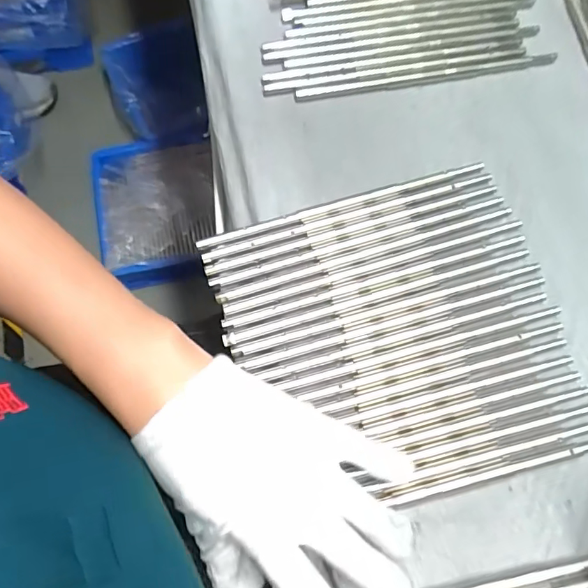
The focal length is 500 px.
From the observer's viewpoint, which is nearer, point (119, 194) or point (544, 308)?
point (544, 308)

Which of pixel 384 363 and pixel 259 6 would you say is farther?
pixel 259 6

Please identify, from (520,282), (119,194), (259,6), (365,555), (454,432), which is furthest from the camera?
(119,194)

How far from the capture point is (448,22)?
407 mm

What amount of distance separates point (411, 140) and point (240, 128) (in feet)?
0.420

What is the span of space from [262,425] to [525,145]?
0.284 metres

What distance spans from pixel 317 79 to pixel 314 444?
0.903ft

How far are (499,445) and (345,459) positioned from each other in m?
0.101

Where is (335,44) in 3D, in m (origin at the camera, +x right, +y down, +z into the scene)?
(0.033, -0.197, 0.398)

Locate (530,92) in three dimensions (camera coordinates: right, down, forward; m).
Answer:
(0.184, -0.157, 0.390)

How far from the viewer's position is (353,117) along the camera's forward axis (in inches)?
15.01

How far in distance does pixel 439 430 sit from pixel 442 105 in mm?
243

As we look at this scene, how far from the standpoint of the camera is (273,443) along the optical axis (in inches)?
10.31

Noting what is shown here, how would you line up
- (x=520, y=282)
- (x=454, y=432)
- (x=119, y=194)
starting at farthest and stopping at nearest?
(x=119, y=194)
(x=520, y=282)
(x=454, y=432)

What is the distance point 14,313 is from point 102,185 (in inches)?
35.54

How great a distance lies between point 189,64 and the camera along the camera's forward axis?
1190mm

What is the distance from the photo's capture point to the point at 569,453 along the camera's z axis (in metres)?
0.300

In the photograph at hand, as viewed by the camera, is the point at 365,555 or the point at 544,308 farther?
the point at 544,308

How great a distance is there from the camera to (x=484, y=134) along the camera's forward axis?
37.8cm

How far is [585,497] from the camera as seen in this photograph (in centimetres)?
29.7

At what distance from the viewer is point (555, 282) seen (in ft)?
1.108

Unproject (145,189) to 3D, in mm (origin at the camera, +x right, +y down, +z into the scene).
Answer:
(-307, -215, 1036)

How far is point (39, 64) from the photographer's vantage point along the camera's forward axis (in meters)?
1.222
